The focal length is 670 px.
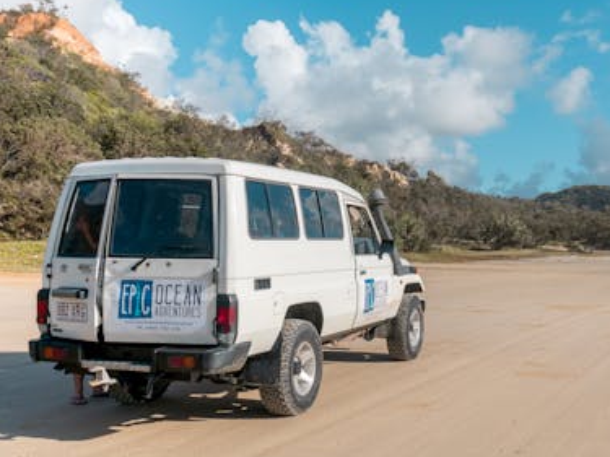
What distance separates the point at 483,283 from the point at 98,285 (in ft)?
67.4

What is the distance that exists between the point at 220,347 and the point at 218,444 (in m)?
0.88

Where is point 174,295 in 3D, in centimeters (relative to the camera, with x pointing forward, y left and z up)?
(612, 109, -58)

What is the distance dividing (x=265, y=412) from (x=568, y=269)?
32799 mm

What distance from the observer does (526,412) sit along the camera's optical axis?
668 cm

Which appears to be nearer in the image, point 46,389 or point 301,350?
point 301,350

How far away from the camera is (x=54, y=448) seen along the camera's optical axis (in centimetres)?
624

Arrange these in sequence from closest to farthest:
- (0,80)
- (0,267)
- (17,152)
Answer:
(0,267)
(17,152)
(0,80)

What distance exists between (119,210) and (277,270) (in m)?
1.51

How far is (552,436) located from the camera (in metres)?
5.83

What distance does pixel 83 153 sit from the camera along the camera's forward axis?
4018 cm

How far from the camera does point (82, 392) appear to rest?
25.5ft

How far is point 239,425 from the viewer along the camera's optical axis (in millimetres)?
6735

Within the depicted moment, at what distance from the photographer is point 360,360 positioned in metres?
10.2

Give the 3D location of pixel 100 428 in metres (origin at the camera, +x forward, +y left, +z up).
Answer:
(6.84, 1.89, -1.90)

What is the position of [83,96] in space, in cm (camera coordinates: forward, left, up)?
(5351, 1591, 972)

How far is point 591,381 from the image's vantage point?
26.2ft

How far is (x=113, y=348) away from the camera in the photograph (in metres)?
6.39

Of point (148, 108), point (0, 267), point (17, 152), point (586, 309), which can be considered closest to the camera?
point (586, 309)

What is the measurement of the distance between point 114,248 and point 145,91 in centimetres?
7967

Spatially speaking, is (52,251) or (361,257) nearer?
(52,251)

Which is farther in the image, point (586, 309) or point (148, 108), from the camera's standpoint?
point (148, 108)

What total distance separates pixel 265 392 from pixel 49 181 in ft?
105
